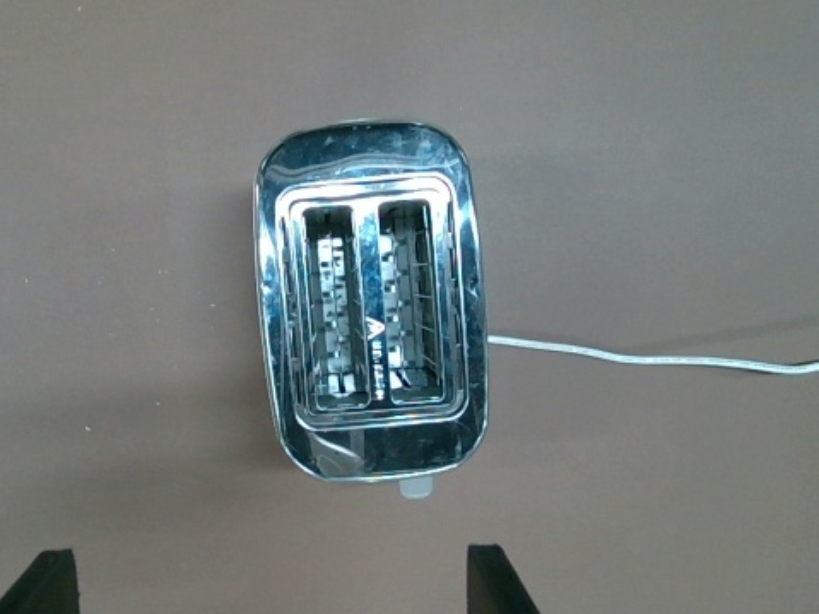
Give the lateral move that would center the gripper on the toaster at <371, 315>. -> 51 millimetres right
you need to point at the toaster at <371, 315> - up or down in your camera picture? -> up
distance from camera to the toaster at <371, 315>? -> 457 millimetres
